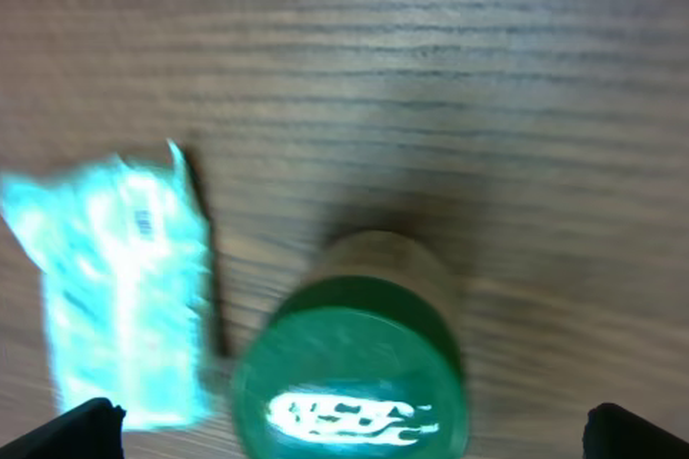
Which way is the teal packet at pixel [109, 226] from the gripper, left or right?
Left.
Distance of the teal packet from the lens? A rough figure will do. Spell it out.
Nineteen centimetres.
